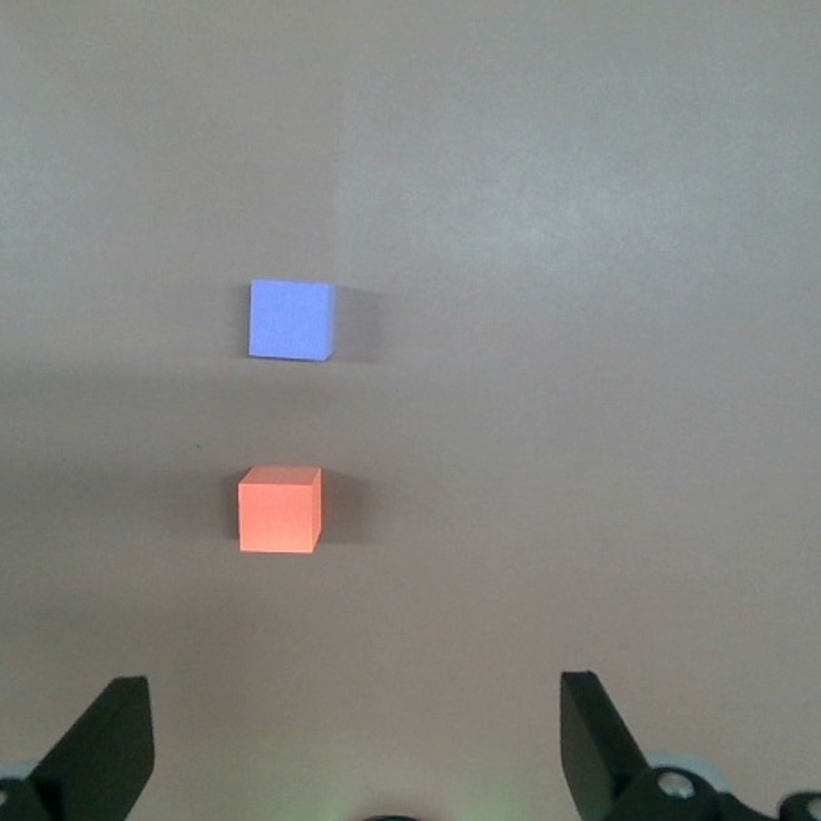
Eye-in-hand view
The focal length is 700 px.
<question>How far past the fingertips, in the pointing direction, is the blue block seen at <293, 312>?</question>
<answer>about 39.8 cm</answer>
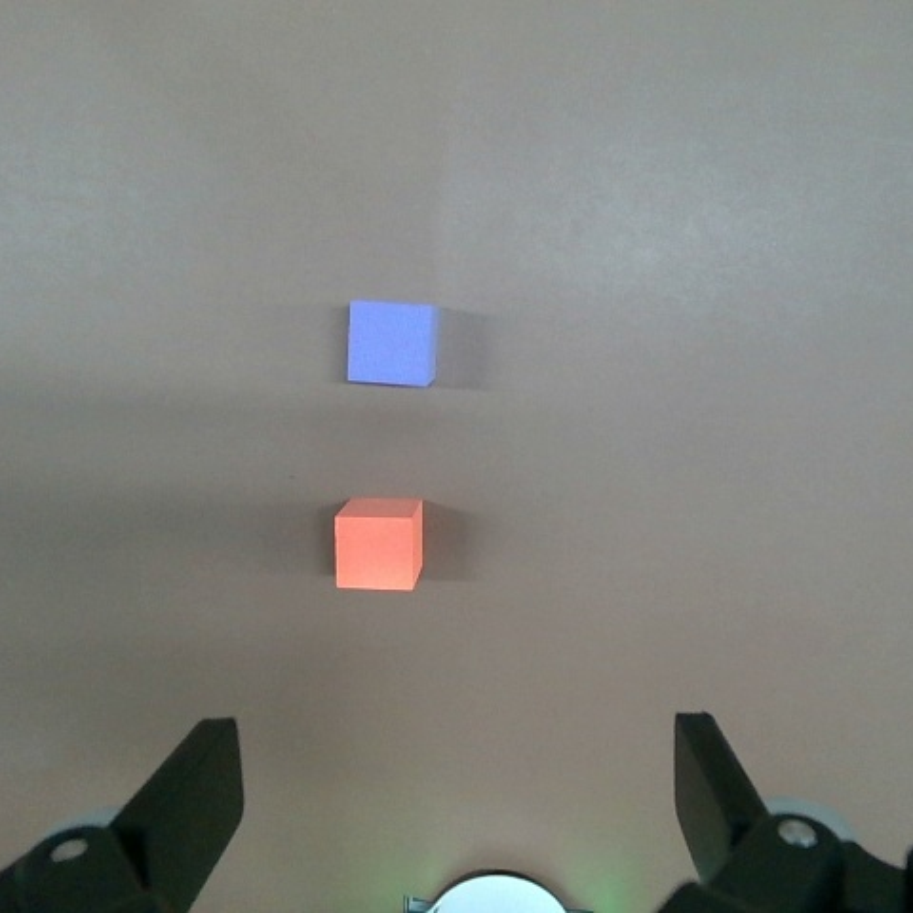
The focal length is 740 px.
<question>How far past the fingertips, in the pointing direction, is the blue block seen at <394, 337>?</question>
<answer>about 39.9 cm</answer>
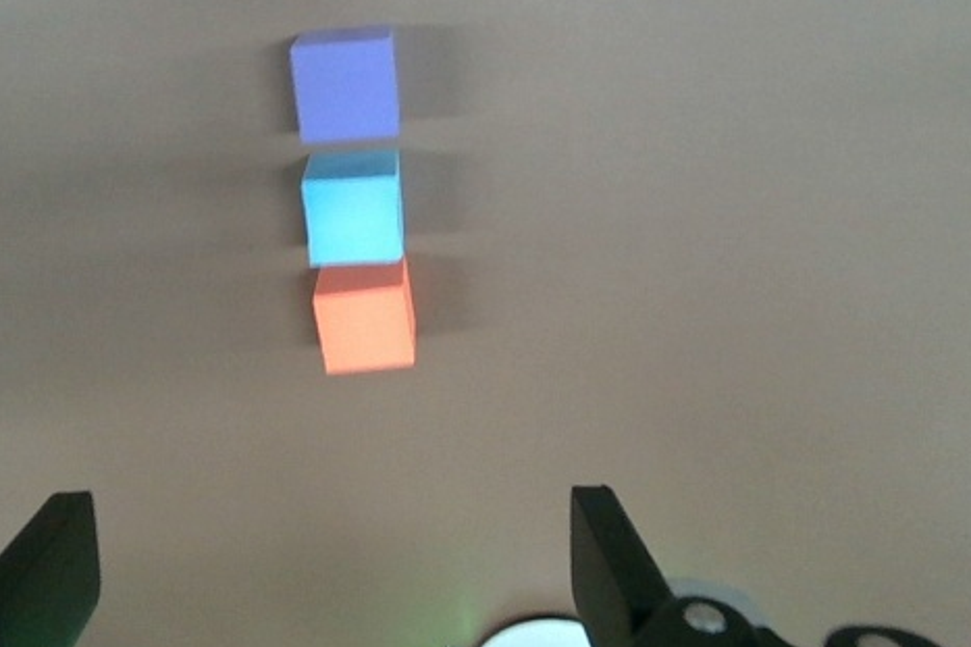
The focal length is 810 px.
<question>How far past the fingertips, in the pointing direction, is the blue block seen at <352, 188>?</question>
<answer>about 36.1 cm</answer>
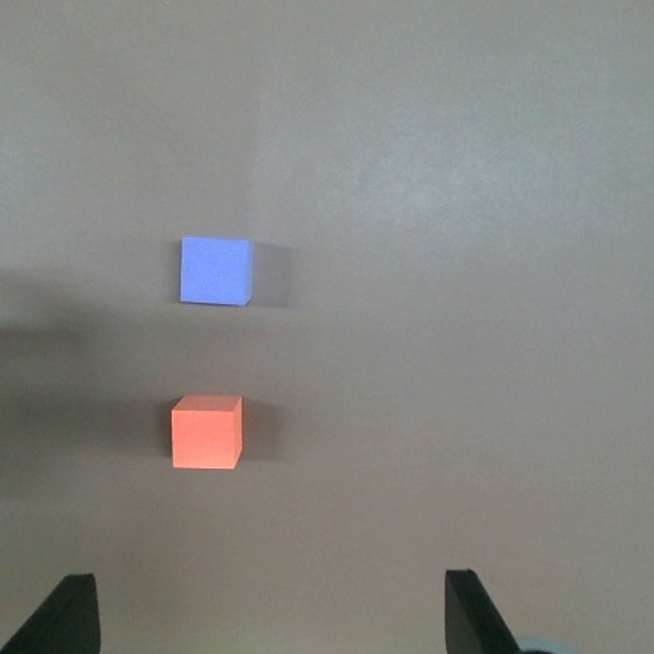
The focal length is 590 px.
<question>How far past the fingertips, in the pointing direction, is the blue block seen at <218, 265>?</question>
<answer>about 39.7 cm</answer>
